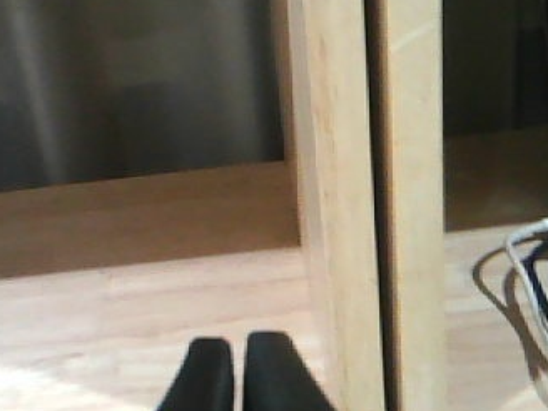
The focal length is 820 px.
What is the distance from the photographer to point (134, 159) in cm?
66.7

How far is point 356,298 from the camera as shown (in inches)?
11.47

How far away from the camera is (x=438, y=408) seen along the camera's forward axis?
0.323 m

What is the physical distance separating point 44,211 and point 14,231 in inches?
1.17

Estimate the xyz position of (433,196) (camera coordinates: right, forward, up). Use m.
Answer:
(0.053, 0.281, 0.003)

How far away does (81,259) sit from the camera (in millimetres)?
493

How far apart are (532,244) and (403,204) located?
20.4 centimetres

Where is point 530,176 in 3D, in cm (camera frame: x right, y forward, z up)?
(16.4, 53.9, 1.9)

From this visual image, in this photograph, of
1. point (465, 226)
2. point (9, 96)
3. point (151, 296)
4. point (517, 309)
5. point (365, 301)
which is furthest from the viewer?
point (9, 96)

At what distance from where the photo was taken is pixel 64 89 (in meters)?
0.637

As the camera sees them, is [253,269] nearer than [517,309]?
No

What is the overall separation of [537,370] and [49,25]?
1.403 feet

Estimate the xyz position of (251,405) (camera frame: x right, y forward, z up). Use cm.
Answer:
(-0.3, 9.8, -2.3)

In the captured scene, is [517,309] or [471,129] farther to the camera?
[471,129]

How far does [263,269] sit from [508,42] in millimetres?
290

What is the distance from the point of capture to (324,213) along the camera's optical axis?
0.275 metres

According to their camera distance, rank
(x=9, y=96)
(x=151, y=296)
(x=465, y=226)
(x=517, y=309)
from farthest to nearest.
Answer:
(x=9, y=96), (x=465, y=226), (x=151, y=296), (x=517, y=309)

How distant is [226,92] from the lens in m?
0.650

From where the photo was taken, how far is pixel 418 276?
295 mm

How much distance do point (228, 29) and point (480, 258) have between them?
27.9 cm

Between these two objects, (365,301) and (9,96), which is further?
(9,96)

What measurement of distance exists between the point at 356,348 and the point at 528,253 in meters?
0.187

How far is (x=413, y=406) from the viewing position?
0.321 metres
